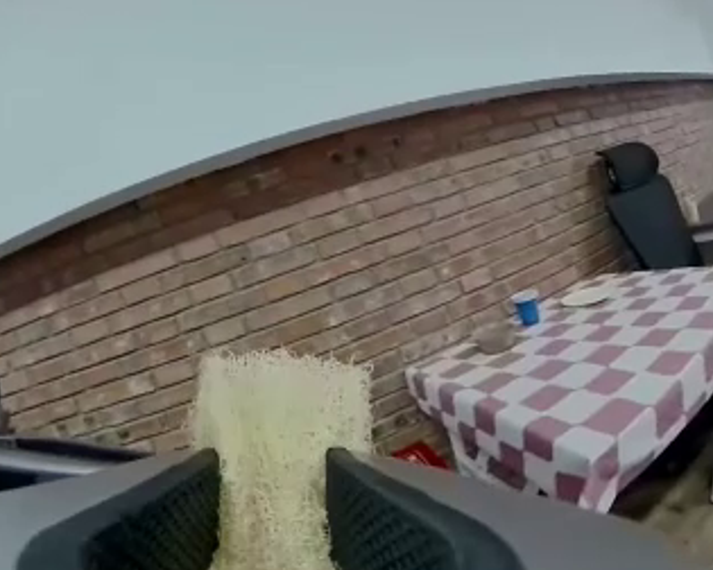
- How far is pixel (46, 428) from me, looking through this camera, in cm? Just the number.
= 68.0
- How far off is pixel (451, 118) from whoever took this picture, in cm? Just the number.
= 108.2
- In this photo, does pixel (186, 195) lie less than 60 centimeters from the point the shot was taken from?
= No.
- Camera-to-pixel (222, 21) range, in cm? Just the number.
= 71.4
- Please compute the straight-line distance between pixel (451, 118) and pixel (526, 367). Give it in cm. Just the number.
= 79.6
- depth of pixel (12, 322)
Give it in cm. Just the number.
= 66.6
